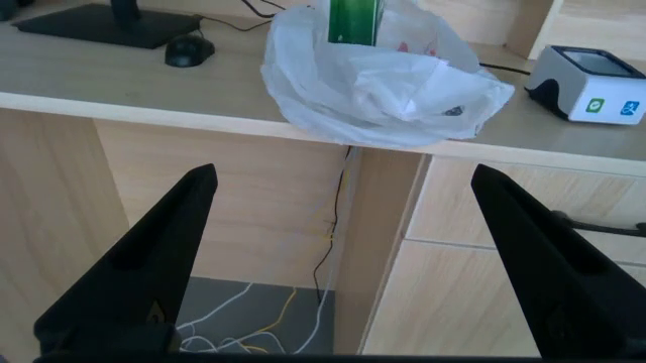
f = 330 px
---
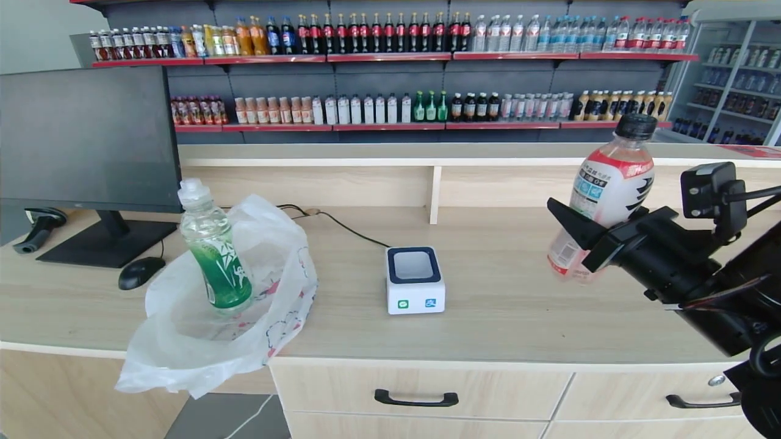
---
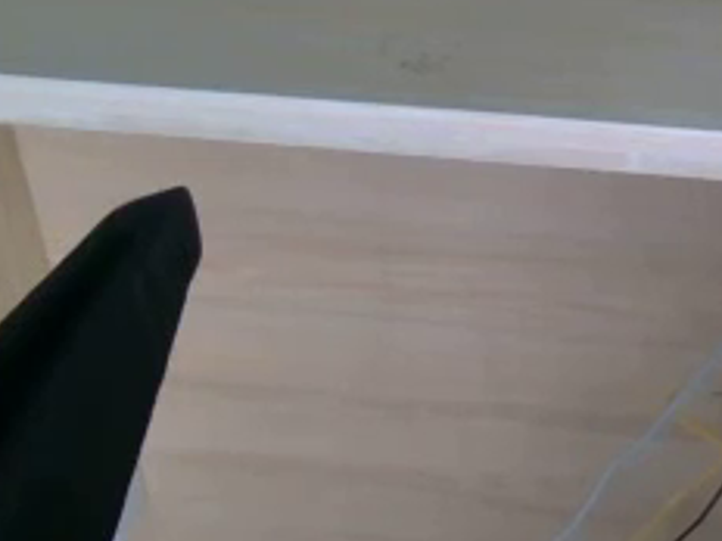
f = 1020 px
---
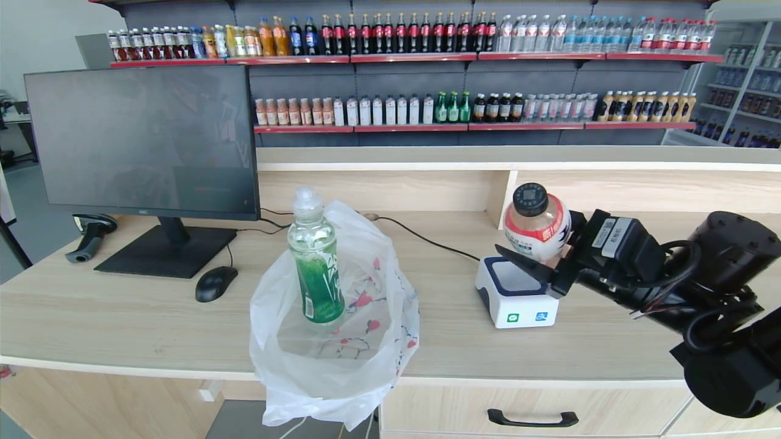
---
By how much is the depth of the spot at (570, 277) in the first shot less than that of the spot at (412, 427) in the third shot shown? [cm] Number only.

98.1

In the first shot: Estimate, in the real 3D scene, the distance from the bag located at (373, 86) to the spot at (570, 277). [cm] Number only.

16.6

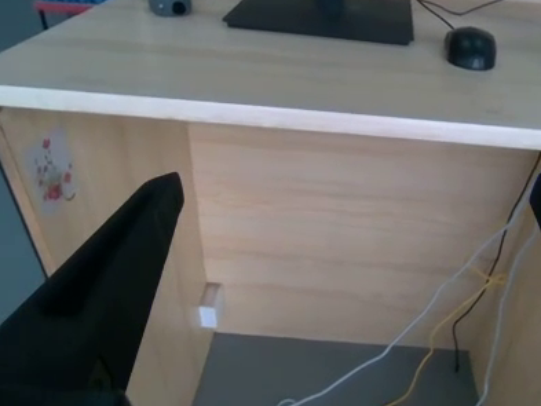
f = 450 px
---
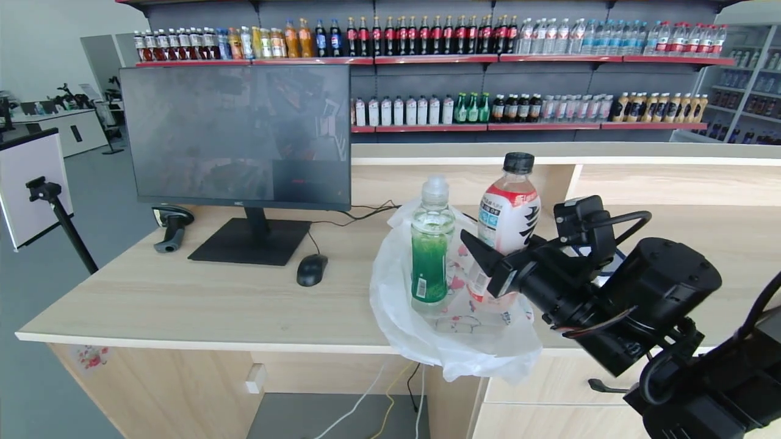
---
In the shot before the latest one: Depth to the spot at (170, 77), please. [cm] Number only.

42.0

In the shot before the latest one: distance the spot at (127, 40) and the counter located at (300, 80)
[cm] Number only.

20.2

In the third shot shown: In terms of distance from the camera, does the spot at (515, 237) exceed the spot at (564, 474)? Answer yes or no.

No.

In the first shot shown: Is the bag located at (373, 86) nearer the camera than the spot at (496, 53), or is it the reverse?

bag located at (373, 86)

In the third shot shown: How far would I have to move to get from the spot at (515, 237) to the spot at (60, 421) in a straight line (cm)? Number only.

80.8

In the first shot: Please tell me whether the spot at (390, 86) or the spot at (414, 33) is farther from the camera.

spot at (414, 33)

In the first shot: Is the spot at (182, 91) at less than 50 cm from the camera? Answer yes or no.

Yes.

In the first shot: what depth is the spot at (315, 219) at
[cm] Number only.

100.4

